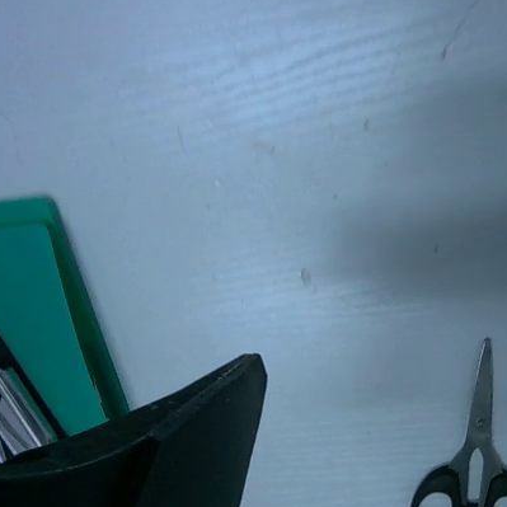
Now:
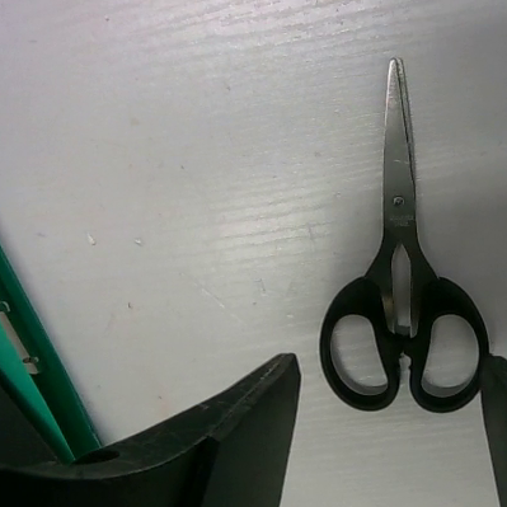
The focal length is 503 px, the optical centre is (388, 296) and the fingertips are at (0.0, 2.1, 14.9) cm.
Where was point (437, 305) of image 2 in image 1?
[499, 491]
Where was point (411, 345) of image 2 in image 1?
out of view
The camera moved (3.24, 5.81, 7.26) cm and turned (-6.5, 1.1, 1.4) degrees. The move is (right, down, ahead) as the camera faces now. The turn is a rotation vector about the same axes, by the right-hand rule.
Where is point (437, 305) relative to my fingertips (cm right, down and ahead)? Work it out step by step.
In image 1: (499, 491)
Lens distortion: small
Without the rotation = (499, 491) rotated by (6.5, -1.1, -1.4) degrees = (489, 425)
Shift in y = 425 - 305 = 120 px
Pixels from centre = 425 - 296 = 129 px
Depth = (focal length * move down - pixels from centre * move ahead) / shift = (503 * 5.81 - 129 * 7.26) / 120 = (2922.43 - 936.54) / 120 = 1985.89 / 120 = 16.5 cm
Right of the camera = (x - centre x) * depth / focal length = (437 - 388) * 16.5 / 503 = 1.6 cm
Down from the camera = (y - centre y) * depth / focal length = (305 - 296) * 16.5 / 503 = 0.3 cm
From the fingertips = (right, down, depth) - fingertips = (1.6, 0.3, 16.5) - (0.0, 2.1, 14.9) = (1.6, -1.8, 1.6) cm
Between the fingers? no
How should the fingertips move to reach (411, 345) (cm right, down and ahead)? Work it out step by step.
In image 1: out of view, so can't triangulate
Depth by eye ~ 17.4 cm
Right of the camera = (x - centre x) * depth / focal length = (411 - 388) * 17.4 / 503 = 0.8 cm
Down from the camera = (y - centre y) * depth / focal length = (345 - 296) * 17.4 / 503 = 1.7 cm
From the fingertips = (right, down, depth) - fingertips = (0.8, 1.7, 17.4) - (0.0, 2.1, 14.9) = (0.8, -0.4, 2.5) cm
Between the fingers? no
